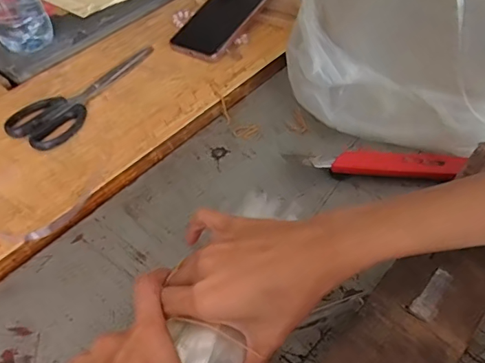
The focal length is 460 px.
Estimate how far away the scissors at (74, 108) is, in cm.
53.1
